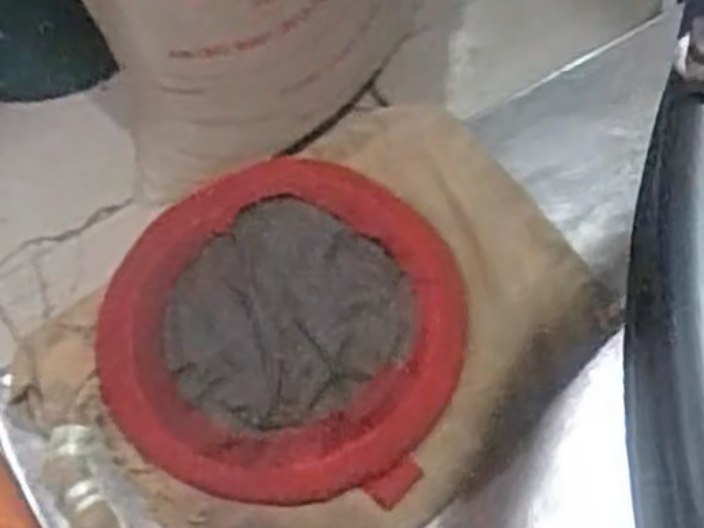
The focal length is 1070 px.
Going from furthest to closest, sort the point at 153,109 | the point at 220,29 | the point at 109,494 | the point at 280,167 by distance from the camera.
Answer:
the point at 153,109 → the point at 220,29 → the point at 280,167 → the point at 109,494

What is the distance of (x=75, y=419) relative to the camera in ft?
1.703

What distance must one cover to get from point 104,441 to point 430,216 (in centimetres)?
19.4

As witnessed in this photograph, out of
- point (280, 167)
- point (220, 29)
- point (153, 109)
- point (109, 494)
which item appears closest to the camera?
point (109, 494)

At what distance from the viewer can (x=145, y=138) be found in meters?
1.475

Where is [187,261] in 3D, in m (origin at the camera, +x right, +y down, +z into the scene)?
(-0.081, -0.001, 0.538)

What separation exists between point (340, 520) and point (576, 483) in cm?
11.0

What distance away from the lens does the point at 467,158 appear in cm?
54.9

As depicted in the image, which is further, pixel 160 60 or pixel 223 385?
pixel 160 60

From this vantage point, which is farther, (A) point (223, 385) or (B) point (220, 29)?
(B) point (220, 29)

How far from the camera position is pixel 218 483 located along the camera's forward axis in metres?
0.509

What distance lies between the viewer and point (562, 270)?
0.524 m

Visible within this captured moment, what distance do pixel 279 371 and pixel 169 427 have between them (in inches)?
2.27

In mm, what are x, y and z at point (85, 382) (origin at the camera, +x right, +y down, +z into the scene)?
(-128, 57, 527)

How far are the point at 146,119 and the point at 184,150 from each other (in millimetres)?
64

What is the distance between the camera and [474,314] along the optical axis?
0.532 m

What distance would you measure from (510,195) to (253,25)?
736mm

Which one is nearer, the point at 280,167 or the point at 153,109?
the point at 280,167

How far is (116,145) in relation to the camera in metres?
1.550

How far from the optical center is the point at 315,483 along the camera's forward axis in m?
0.501

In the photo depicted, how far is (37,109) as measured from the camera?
1.595m

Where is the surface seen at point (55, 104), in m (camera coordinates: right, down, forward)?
(-0.425, -0.230, 1.581)

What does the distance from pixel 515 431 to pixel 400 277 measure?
97 mm
